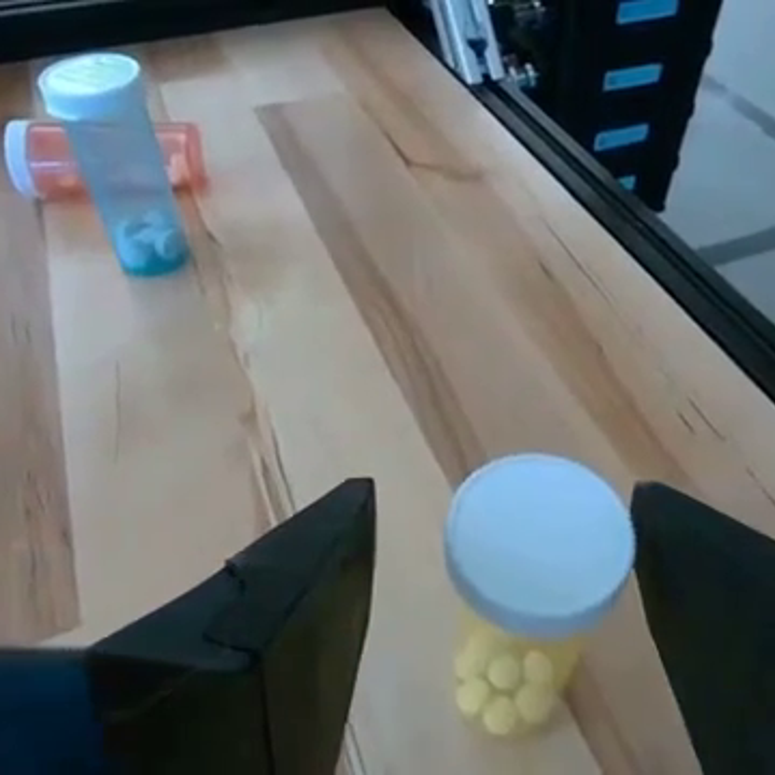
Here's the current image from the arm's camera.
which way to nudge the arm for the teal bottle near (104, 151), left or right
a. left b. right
a
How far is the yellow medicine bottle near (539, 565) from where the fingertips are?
0.7 inches
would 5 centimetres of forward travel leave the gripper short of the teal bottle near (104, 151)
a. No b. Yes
b
